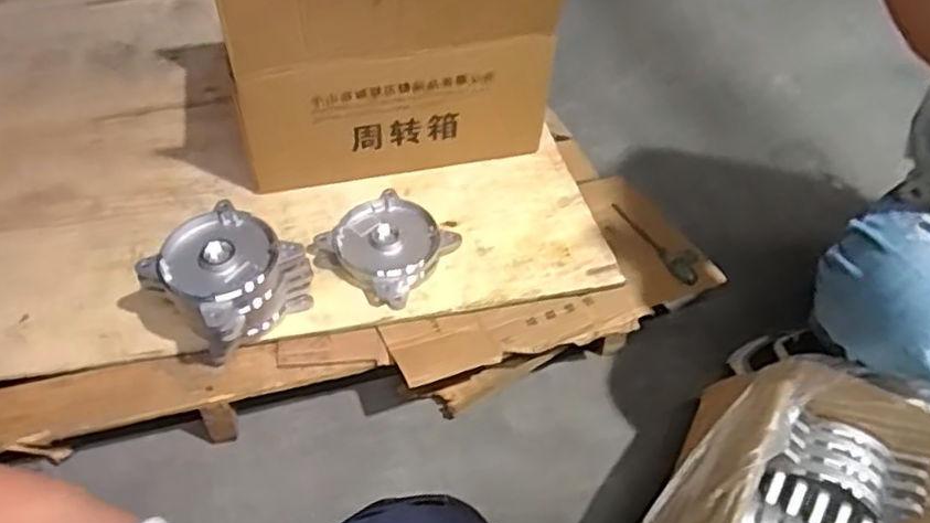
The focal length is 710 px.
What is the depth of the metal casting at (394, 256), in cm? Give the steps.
Endpoints: (349, 210), (426, 279)
Physical span ~ 13.4 cm
Span in the image = sqrt((426 - 349)**2 + (279 - 210)**2) = 103 px
Distance from the camera = focal length * physical span / span in the image = 710 * 13.4 / 103 = 92.4 cm
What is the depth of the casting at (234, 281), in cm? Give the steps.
Endpoints: (183, 222), (274, 326)
Physical span ~ 16.6 cm
Span in the image = sqrt((274 - 183)**2 + (326 - 222)**2) = 138 px
Distance from the camera = focal length * physical span / span in the image = 710 * 16.6 / 138 = 85.4 cm
